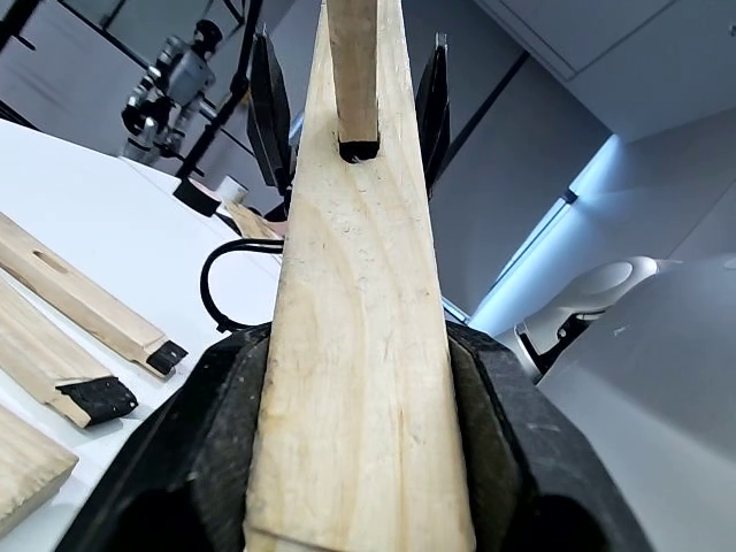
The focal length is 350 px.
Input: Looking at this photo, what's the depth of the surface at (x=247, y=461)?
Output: 6.5 centimeters
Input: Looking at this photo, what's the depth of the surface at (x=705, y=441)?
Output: 12.7 centimeters
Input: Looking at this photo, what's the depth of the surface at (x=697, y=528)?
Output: 11.5 centimeters
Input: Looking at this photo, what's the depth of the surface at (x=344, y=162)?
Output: 11.1 centimeters
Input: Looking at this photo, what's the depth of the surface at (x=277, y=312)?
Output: 8.5 centimeters
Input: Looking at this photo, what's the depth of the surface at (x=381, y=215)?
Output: 10.1 centimeters
